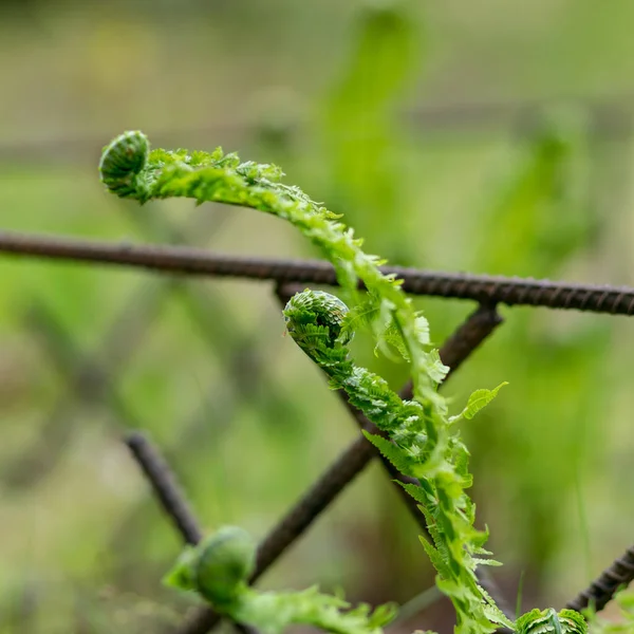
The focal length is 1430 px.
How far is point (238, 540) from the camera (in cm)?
50.8
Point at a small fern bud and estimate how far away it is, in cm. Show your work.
Pixel: (224, 564)
Edges: (207, 599), (240, 528)
Apparent span = sqrt((240 - 207)^2 + (599 - 528)^2) = 78 px
Real span: about 2.7 cm
Distance = focal length * real span / apparent span = 1430 * 2.7 / 78 = 49.5 cm
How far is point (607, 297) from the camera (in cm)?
65.8
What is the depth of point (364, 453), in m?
0.742
